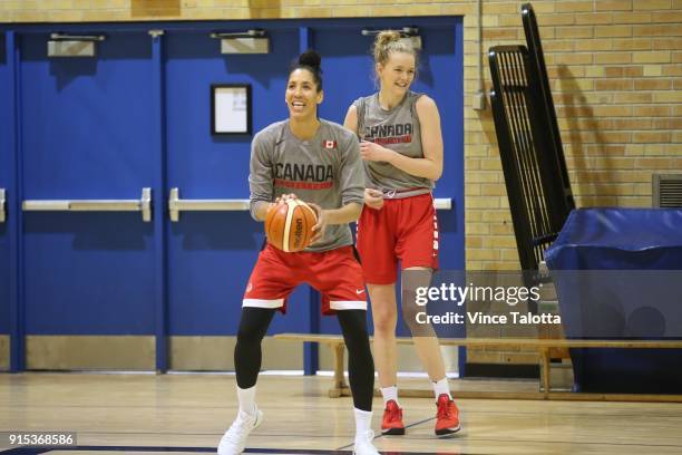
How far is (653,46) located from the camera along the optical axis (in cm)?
1453

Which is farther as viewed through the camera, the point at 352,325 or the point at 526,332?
the point at 526,332

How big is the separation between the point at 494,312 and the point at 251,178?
608 centimetres

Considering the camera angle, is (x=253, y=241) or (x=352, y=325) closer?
(x=352, y=325)

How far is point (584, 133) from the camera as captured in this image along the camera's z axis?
14716 mm

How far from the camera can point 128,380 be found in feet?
49.3

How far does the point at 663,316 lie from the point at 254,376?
13.4ft

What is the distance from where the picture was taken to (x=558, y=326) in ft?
42.4

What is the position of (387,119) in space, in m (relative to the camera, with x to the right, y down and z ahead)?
(0.21, -0.49, 10.45)

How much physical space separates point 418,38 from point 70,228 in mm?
2804

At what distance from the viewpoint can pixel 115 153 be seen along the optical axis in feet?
52.1

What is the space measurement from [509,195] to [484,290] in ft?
7.01

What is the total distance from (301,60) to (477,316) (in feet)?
20.1

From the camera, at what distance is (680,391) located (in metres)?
12.7

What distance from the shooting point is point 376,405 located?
12585 millimetres

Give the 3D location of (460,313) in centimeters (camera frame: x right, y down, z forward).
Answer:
(77, 56, 1484)

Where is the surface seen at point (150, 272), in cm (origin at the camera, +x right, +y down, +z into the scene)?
(-131, 31, 1588)

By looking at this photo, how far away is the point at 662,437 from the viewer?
1028cm

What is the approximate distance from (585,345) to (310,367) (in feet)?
11.9

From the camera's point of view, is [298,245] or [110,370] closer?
[298,245]

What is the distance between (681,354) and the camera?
1258cm
